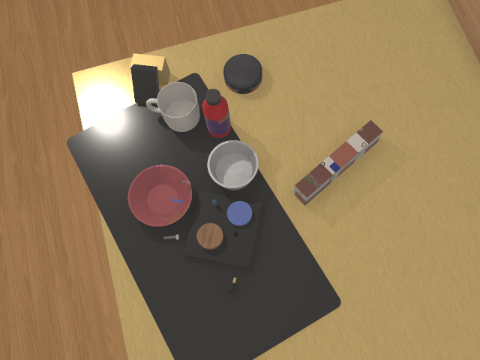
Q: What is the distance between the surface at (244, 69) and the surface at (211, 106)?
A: 175mm
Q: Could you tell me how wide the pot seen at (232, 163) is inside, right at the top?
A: 95mm
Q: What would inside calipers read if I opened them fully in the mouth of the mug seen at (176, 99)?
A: 80mm
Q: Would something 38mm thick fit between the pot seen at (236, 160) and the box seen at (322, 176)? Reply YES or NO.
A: YES
